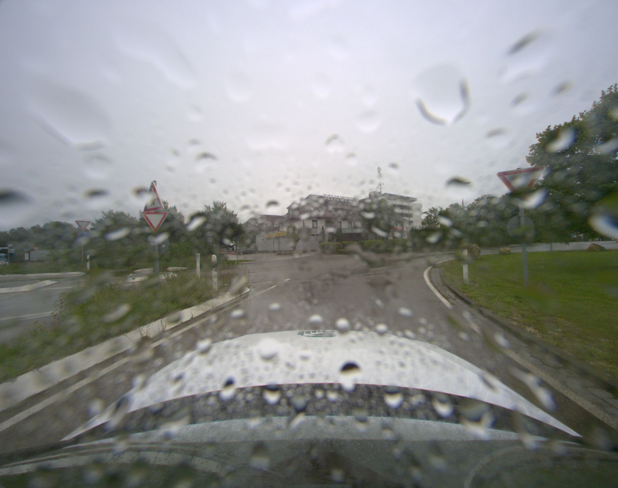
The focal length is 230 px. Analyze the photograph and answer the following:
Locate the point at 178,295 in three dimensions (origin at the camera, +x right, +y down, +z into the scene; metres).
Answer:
(-3.33, 1.29, 5.70)

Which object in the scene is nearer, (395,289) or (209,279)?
(209,279)

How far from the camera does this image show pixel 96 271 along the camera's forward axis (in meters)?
17.3

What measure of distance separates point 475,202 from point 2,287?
1658 cm

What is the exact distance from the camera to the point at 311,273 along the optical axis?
11.3 metres

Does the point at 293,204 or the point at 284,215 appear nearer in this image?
the point at 293,204

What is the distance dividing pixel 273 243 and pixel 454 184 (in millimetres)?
42571

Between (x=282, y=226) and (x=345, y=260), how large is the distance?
1241 inches

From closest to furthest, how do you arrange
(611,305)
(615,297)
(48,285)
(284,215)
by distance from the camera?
(611,305) < (615,297) < (48,285) < (284,215)

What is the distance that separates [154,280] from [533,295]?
13901 millimetres

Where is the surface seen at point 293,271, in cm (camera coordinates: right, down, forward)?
(-102, 152, 1218)

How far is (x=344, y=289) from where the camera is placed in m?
7.32

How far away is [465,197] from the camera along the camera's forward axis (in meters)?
5.89

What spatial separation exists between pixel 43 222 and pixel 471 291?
1678cm

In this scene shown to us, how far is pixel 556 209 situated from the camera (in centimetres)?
732

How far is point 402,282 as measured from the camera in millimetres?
7995

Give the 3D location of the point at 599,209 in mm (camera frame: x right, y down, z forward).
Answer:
(10563, -1210, 8520)

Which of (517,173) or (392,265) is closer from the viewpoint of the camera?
(517,173)

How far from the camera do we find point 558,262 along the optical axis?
9.60 m

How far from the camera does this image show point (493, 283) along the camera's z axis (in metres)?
7.14

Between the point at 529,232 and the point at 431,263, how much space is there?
441 centimetres

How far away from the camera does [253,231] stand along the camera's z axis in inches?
2770

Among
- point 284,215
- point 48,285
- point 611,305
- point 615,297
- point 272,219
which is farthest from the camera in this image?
point 272,219
